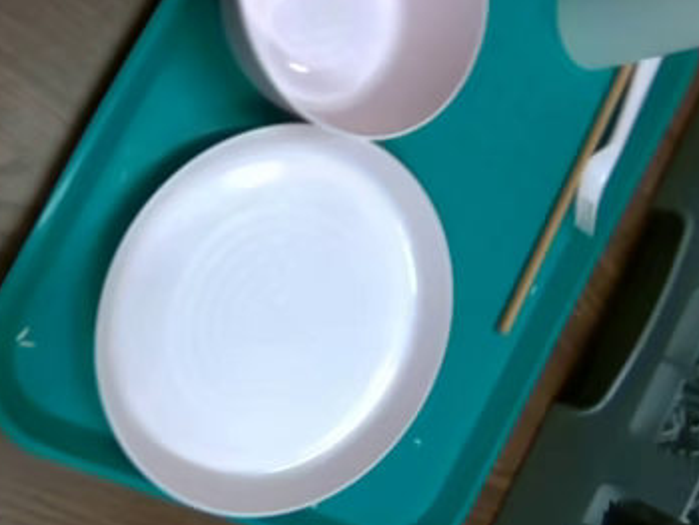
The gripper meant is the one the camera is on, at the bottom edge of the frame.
Looking at the image, does the bowl seen at (x=354, y=4) sit to the right of the end effector? (yes/no) Answer: Yes.
How much more forward travel do the fingers need to be level with the bowl seen at (x=354, y=4)? Use inches. Tell me briefly. Answer: Close to 10.0 inches.
From the wrist camera view, how far is the teal tray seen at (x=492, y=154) from the fingertips? Use inches. Tell me briefly. Answer: I'd put it at 12.4 inches.
